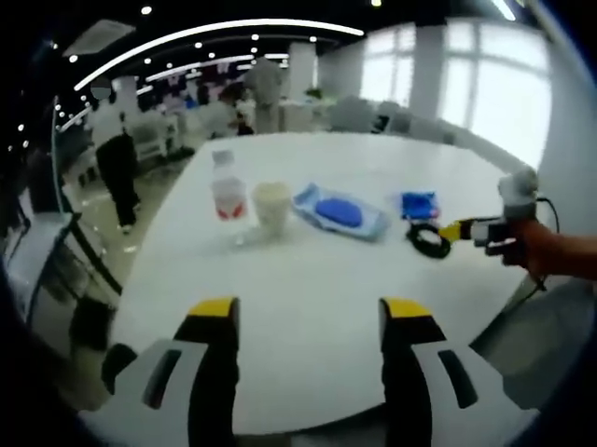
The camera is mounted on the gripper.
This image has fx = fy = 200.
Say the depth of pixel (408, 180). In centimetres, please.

61.8 centimetres

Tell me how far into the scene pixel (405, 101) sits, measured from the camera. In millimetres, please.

2703 millimetres

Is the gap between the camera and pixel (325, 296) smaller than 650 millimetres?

yes

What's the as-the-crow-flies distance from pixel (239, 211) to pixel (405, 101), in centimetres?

366.8 centimetres

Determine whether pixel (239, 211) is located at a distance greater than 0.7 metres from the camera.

no

